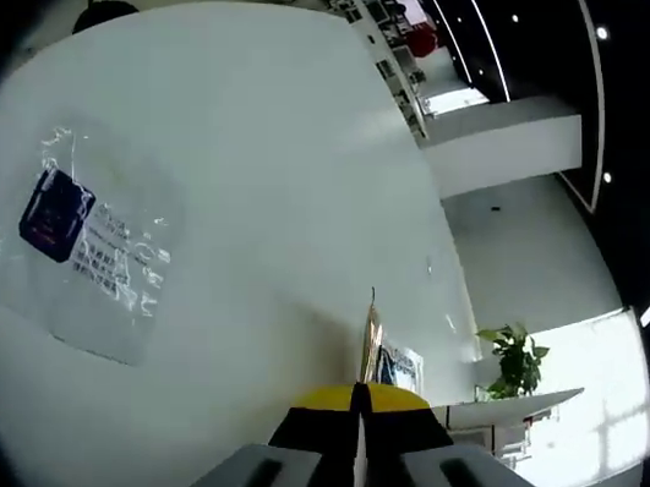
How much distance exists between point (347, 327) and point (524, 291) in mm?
2789

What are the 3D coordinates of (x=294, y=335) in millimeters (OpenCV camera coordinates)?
(-14, 41, 110)

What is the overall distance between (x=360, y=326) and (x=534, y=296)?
2.765 metres

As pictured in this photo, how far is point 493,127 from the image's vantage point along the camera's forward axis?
6.135 ft

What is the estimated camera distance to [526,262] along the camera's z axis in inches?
85.60

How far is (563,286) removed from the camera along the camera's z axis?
1775 mm

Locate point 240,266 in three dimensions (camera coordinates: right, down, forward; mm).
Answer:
(-33, 8, 97)

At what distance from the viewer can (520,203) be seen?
255.7 cm

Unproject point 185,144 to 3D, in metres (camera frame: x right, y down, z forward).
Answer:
(-0.055, -0.039, 0.085)

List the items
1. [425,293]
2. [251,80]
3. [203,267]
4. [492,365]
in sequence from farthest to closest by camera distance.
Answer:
[492,365] → [425,293] → [251,80] → [203,267]

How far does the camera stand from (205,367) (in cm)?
7.1

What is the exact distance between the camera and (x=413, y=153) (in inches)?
24.27

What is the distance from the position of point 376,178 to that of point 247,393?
25.1 cm

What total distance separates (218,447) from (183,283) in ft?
0.184

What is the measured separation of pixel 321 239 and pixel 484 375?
110.0 cm

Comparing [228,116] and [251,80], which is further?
[251,80]

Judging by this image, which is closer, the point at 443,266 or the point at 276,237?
the point at 276,237

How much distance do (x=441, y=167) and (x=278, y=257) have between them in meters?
2.595

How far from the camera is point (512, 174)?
2.100m

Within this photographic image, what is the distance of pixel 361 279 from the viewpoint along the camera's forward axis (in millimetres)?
183

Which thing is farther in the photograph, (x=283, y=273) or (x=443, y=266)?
(x=443, y=266)

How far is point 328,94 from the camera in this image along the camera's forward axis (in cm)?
22.7

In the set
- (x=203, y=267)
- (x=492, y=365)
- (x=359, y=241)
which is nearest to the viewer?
(x=203, y=267)
